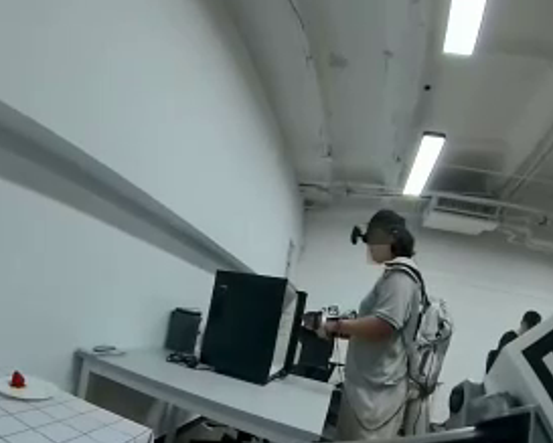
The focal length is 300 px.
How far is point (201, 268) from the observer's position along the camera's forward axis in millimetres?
2030

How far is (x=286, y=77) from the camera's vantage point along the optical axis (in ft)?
9.524

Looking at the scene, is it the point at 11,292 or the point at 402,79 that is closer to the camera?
the point at 11,292

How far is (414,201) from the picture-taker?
4863 millimetres

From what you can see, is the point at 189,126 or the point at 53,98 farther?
the point at 189,126

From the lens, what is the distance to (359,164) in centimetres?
433.6

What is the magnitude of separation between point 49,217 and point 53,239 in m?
0.081

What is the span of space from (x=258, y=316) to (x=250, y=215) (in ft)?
4.402

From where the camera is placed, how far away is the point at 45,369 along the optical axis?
784 mm

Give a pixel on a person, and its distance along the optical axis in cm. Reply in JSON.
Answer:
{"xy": [383, 326], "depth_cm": 126.8}

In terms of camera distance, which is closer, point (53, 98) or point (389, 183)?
point (53, 98)

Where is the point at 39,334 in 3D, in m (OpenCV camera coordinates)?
(-0.798, 0.354, 0.781)

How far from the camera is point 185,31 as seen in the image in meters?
1.547

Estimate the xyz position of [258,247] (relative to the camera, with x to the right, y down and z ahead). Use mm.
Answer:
(-156, 228, 2770)

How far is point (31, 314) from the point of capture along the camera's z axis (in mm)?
762

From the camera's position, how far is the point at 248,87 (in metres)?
2.508

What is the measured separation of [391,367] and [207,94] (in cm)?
170.8

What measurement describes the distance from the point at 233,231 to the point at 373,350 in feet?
4.115
